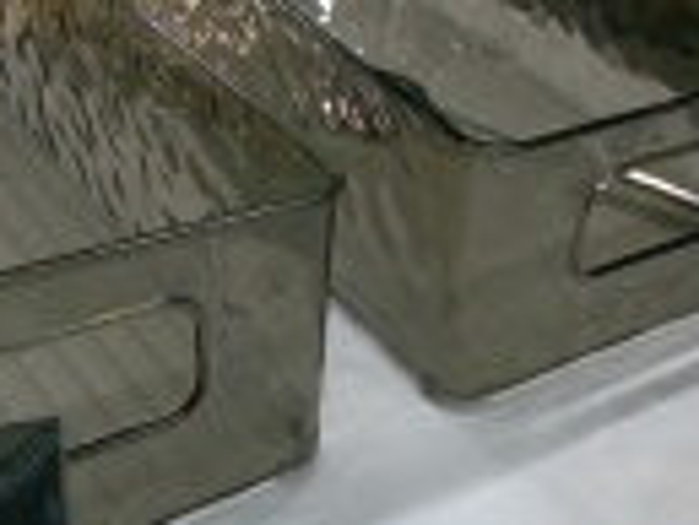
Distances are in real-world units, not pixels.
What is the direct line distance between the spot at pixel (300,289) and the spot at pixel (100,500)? I get 0.060 m.
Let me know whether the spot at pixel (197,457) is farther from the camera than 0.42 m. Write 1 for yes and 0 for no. 0
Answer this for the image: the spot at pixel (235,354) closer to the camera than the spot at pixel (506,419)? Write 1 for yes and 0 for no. 1
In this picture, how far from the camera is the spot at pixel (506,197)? Its depth is about 0.267 m.
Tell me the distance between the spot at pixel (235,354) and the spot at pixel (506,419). ~0.086 m
